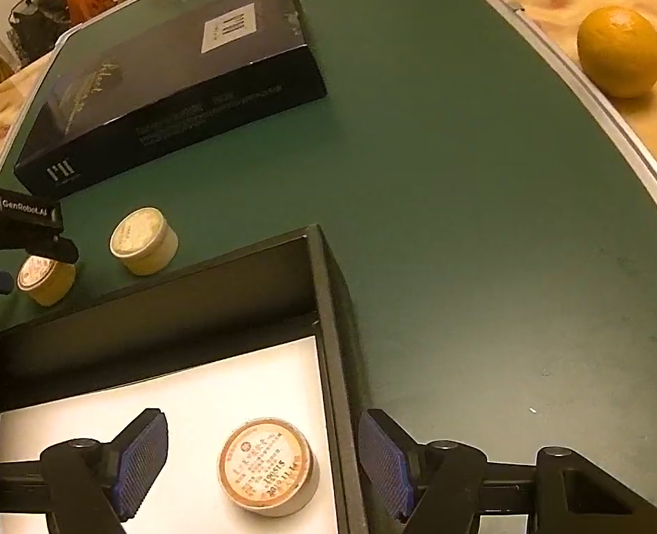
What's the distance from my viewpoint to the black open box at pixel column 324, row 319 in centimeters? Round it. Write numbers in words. nineteen centimetres
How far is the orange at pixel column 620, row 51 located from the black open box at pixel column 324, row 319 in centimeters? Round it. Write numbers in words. twenty-six centimetres
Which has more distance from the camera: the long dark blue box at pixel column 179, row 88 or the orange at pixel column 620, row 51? the long dark blue box
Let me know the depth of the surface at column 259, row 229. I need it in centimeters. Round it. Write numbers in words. thirty-one centimetres
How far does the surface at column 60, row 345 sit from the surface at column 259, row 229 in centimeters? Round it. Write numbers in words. fourteen centimetres
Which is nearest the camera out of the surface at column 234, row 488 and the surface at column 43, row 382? the surface at column 234, row 488
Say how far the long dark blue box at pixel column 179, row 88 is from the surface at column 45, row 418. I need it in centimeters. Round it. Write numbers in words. twenty-five centimetres
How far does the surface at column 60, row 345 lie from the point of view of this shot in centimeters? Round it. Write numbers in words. twenty-five centimetres
